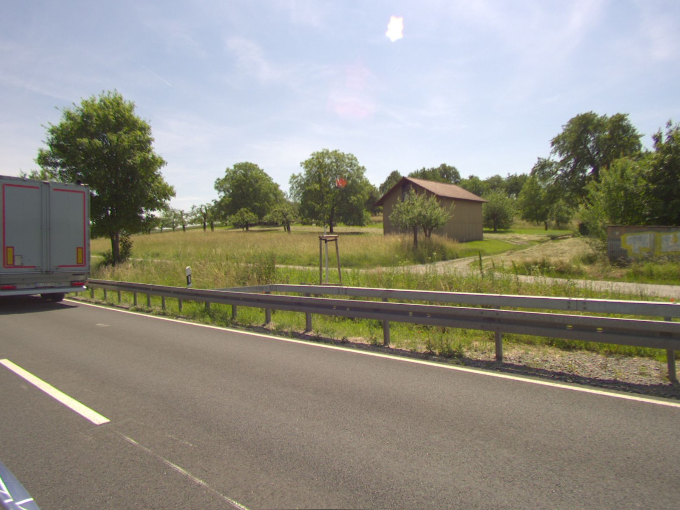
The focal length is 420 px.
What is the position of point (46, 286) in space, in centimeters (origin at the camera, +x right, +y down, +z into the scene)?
(-846, 89, 1195)

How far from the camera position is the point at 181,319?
434 inches

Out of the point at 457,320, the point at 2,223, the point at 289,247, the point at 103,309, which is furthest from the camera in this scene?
the point at 289,247

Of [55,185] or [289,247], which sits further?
[289,247]

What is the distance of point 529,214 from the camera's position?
79024mm

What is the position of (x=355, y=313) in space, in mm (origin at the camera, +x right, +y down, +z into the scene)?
(268, 1029, 7641)

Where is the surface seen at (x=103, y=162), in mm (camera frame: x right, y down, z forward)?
(-13518, -5170, 23833)

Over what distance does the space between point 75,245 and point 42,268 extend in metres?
1.07

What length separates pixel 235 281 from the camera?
1492 cm

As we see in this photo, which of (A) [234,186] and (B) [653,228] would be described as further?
(A) [234,186]

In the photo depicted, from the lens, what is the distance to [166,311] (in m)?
12.3

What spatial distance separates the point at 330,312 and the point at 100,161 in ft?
72.5

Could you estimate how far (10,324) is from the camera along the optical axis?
397 inches

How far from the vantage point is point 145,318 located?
11248 millimetres

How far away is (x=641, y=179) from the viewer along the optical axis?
1868 cm

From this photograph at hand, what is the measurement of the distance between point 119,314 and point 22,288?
2.62 meters

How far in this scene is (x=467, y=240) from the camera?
152 ft

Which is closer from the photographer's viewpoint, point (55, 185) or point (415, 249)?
point (55, 185)

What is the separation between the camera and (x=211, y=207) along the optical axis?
7808cm

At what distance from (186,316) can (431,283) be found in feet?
21.6

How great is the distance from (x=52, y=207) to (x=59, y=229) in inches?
24.7

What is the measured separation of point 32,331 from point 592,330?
10.5m

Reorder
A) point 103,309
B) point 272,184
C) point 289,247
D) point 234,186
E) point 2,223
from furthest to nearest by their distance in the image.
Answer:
point 272,184 > point 234,186 > point 289,247 > point 103,309 > point 2,223
